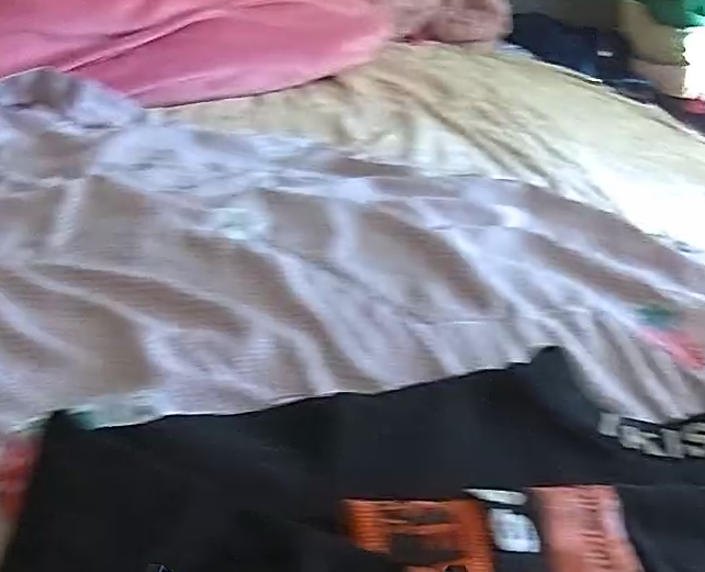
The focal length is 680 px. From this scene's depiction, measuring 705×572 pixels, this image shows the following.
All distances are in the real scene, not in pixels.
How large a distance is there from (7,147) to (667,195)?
802 mm

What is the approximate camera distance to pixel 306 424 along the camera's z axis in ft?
0.92

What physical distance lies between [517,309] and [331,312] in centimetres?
12.2

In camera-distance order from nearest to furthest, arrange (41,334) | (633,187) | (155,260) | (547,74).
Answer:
(41,334), (155,260), (633,187), (547,74)

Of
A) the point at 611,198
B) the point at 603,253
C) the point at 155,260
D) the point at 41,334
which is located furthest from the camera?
the point at 611,198

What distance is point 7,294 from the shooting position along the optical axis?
0.34 metres

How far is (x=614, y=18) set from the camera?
185.7 centimetres

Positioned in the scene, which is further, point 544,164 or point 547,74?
point 547,74

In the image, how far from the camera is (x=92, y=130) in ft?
1.96

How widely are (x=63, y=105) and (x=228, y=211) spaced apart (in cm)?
29.8

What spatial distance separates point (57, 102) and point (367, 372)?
461 millimetres

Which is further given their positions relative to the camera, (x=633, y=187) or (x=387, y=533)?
(x=633, y=187)

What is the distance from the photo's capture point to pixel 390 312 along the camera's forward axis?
0.38 m

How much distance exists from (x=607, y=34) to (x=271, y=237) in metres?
1.75

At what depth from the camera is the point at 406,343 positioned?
0.36m

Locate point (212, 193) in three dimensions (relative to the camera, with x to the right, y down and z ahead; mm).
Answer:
(-95, -66, 461)

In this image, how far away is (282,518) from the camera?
230 mm

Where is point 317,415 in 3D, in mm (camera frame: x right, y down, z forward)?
(-15, 55, 285)

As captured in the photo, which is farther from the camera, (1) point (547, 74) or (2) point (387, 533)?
(1) point (547, 74)

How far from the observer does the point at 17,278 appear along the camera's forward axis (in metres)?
0.35

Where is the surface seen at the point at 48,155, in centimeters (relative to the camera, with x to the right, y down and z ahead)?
(-25.0, -11.9, 52.5)

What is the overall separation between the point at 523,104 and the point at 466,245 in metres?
0.77

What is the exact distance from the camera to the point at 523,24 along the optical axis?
176.2 centimetres
